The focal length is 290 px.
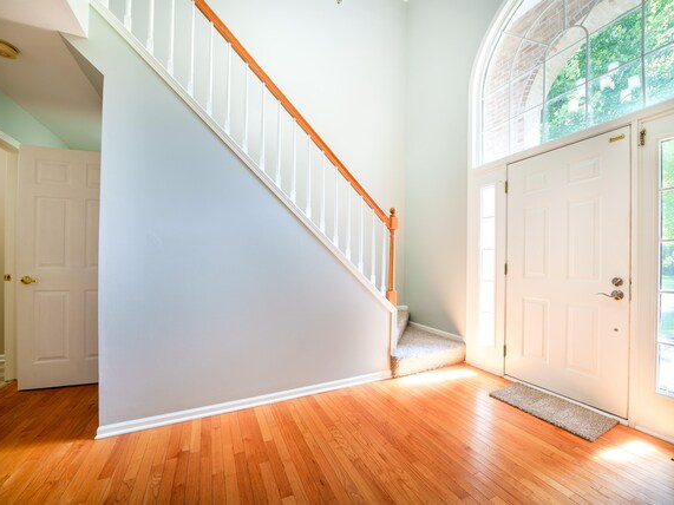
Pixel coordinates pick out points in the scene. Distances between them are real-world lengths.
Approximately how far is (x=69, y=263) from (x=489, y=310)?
417 cm

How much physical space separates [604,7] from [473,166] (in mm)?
1515

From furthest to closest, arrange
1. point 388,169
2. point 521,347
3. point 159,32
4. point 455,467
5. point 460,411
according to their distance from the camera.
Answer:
1. point 388,169
2. point 159,32
3. point 521,347
4. point 460,411
5. point 455,467

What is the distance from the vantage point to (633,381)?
1924 millimetres

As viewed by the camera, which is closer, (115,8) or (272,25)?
(115,8)

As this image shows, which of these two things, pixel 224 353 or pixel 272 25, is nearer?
pixel 224 353

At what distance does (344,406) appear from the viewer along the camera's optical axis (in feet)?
7.72

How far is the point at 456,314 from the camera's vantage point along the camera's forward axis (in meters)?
3.37

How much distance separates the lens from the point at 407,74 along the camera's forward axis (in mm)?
4264

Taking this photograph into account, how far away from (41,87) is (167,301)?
6.87 ft

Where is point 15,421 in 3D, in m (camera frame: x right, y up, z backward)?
(-2.31, -1.22, -2.23)

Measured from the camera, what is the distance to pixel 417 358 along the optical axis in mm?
2936

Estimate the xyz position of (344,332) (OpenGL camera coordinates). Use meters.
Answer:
(0.08, -0.74, -2.68)

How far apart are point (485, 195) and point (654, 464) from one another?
239 centimetres

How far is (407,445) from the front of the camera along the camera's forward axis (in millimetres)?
1846

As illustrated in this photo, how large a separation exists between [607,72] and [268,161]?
327 centimetres

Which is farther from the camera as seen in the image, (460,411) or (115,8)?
(115,8)

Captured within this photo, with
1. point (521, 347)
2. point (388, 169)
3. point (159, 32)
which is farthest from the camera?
point (388, 169)

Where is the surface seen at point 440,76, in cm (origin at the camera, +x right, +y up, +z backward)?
(135, 226, -364)

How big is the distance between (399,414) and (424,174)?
2984 millimetres

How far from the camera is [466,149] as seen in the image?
3.24 metres

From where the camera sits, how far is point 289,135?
3666 mm

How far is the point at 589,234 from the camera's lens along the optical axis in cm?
218
